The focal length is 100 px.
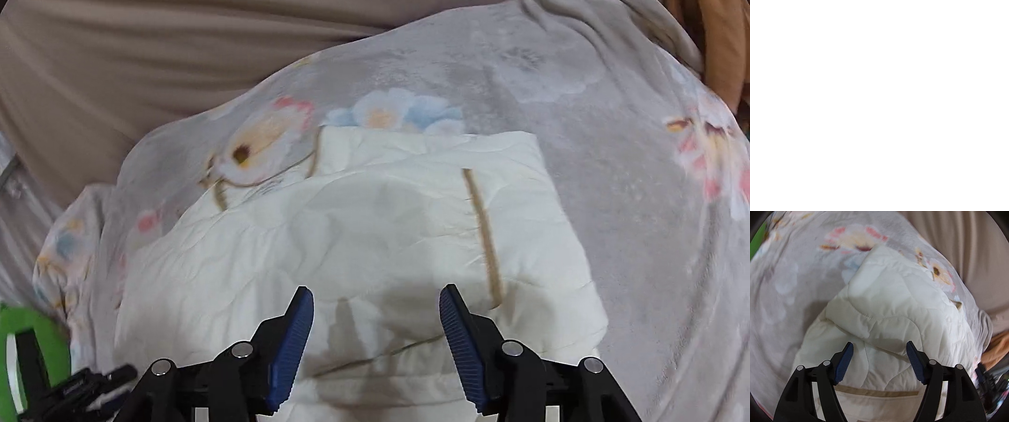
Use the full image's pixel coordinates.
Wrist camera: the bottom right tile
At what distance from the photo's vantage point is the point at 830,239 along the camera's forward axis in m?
0.186

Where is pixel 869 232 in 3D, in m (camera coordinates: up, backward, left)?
(0.273, -0.236, 0.033)

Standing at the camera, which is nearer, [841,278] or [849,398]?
[849,398]

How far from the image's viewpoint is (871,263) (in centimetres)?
14.5

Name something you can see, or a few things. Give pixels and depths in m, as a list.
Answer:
- tan pocket strip (876, 391): 0.117 m

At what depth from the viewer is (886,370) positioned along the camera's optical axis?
13.2 centimetres

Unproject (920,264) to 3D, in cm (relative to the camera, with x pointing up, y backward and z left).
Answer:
(18.0, -29.3, -14.4)

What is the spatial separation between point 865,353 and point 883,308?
0.064 metres

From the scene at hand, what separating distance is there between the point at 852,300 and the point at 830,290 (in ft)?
0.214

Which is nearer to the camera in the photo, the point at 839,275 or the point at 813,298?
the point at 813,298

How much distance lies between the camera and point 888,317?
0.129m

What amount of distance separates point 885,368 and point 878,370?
1.0 centimetres

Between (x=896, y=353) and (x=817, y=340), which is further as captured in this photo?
(x=896, y=353)

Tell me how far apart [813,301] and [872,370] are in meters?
0.139

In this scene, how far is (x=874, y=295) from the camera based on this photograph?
12.8 centimetres

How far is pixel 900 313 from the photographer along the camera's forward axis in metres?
0.132

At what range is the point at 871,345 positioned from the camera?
0.437 feet

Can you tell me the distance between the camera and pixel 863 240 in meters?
0.225
